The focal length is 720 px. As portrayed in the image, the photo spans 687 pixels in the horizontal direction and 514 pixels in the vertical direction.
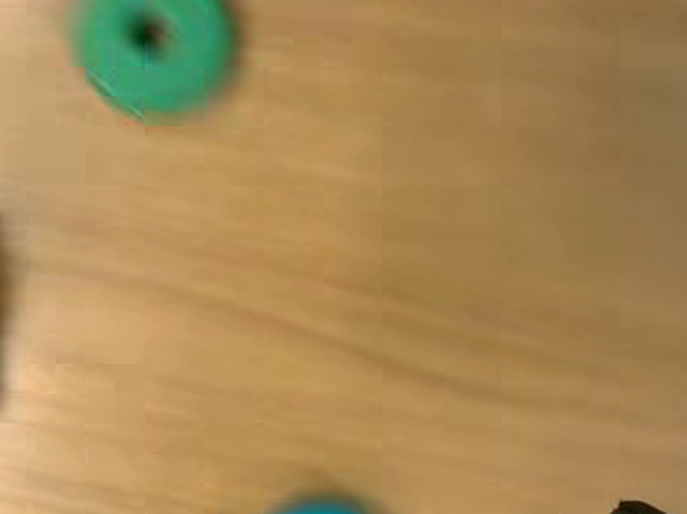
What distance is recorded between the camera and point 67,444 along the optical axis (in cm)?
28.0

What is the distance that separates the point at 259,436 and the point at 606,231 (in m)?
0.168

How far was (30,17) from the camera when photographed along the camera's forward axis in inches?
10.55

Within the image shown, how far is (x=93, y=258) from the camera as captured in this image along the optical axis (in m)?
0.278

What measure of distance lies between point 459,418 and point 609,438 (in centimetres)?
6.7

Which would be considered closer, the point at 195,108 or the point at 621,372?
the point at 195,108

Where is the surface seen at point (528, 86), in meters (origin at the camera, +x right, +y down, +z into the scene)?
(0.074, -0.069, 0.305)

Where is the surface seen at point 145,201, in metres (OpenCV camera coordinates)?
(-0.079, -0.022, 0.280)

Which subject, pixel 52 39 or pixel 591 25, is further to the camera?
pixel 591 25

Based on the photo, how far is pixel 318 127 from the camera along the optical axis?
29.1 cm

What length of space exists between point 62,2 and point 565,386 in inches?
10.15

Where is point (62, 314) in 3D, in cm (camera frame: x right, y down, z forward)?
(-11.2, 2.3, 27.7)

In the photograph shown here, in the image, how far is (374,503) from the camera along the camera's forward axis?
0.304 metres

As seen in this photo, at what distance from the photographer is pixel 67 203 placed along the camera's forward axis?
10.81 inches

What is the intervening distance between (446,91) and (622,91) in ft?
0.243

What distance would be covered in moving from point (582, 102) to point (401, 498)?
18.0 centimetres

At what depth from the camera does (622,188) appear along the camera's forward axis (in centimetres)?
31.5

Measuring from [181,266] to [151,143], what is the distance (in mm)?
50

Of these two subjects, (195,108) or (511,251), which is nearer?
(195,108)

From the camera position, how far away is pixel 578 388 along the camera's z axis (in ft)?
1.042

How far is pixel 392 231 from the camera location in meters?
0.299
